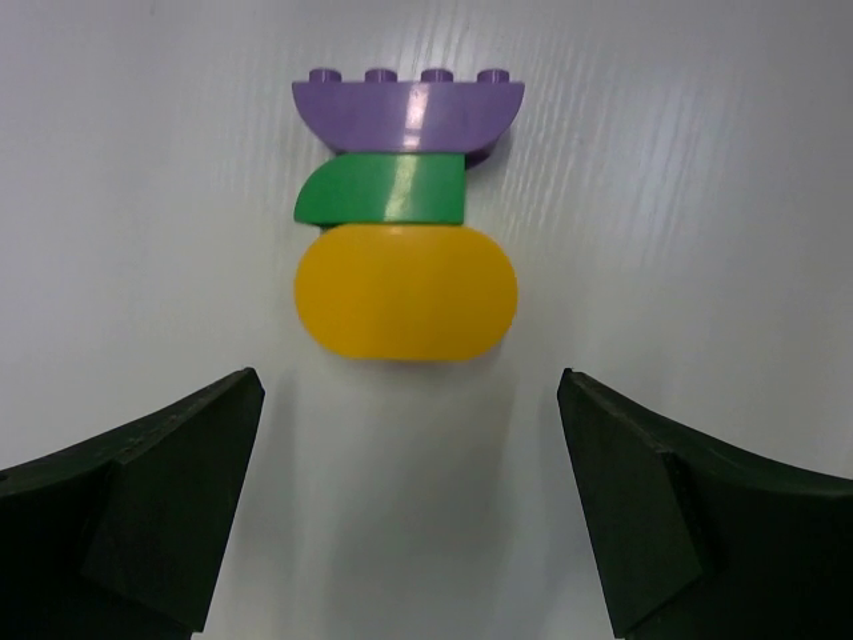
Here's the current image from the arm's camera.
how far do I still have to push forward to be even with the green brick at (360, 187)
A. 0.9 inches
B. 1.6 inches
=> B.
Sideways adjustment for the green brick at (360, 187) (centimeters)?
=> left by 1.3 centimeters
